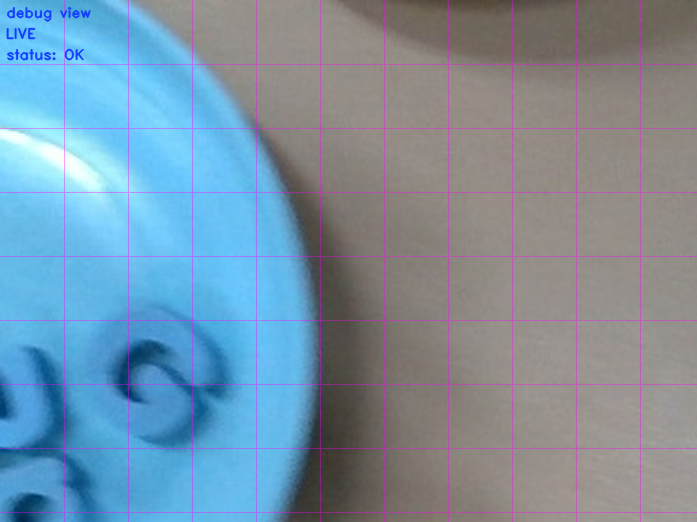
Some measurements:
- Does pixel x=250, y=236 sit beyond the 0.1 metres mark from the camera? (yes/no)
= yes
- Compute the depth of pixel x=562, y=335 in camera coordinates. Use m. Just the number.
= 0.217
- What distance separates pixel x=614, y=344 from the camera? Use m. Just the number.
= 0.215
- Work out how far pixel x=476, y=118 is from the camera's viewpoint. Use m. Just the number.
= 0.224
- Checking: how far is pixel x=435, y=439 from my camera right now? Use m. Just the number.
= 0.219
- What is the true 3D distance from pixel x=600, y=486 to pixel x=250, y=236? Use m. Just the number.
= 0.107
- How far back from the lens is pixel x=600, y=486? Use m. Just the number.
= 0.213
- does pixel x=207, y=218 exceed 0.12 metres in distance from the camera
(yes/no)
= yes
